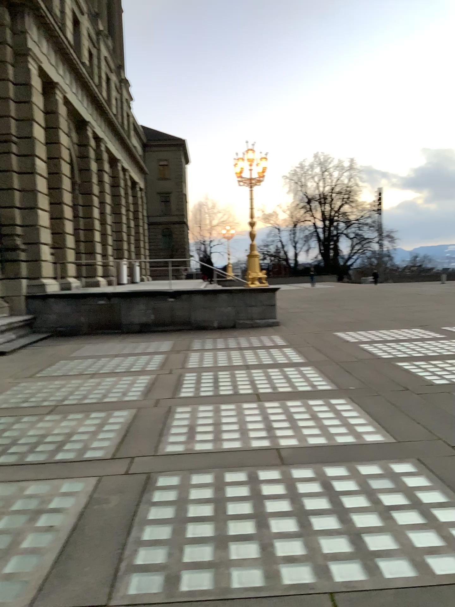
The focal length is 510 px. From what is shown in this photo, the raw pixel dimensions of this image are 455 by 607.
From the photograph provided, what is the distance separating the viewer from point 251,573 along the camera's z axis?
271cm

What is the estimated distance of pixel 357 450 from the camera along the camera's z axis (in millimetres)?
4418

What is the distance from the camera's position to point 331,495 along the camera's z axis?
3.60m

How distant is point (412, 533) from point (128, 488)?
6.71 feet

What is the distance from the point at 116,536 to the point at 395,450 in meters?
2.47

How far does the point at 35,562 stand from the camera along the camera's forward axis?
9.57 feet

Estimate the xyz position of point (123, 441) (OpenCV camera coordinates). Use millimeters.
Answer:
(-1005, 1402, 4930)

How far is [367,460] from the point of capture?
4211 millimetres

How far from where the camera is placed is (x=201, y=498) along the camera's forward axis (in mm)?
3633

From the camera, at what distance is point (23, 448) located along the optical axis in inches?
193

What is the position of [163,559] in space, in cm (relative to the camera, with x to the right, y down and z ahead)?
(-36, 151, 291)

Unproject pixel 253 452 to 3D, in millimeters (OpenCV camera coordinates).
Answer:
(240, 1384, 4496)

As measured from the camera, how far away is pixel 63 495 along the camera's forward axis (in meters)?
3.79

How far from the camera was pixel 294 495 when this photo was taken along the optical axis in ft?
11.9
